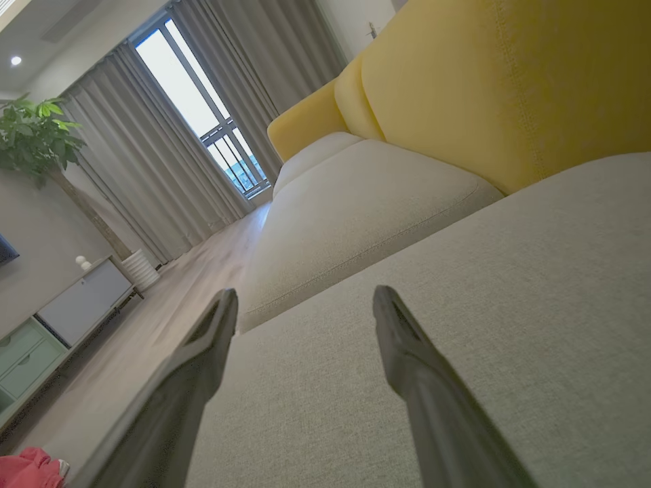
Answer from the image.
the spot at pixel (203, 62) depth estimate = 128.5 inches.
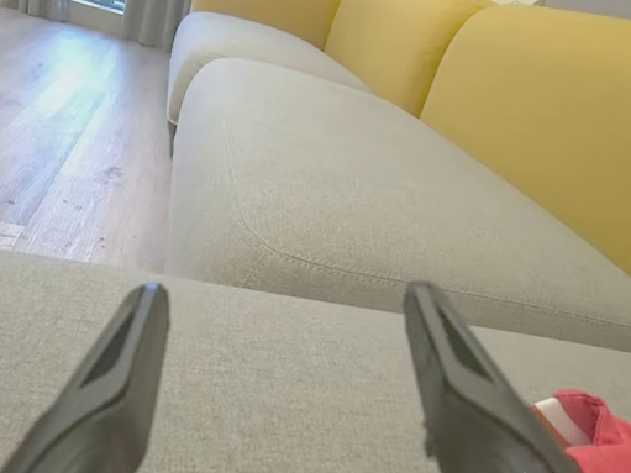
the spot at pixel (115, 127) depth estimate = 72.0 inches.
